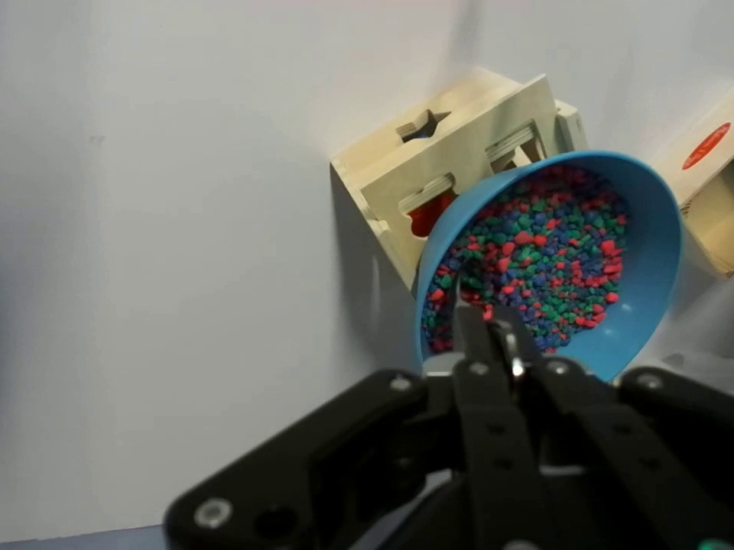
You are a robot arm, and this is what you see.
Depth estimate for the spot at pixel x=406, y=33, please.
41.4 cm.
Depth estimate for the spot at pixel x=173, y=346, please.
49.3 cm.
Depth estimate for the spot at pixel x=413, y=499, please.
12.2 cm.
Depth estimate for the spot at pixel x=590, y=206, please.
32.6 cm.
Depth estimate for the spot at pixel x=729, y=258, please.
55.7 cm.
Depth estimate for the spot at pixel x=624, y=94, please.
48.3 cm.
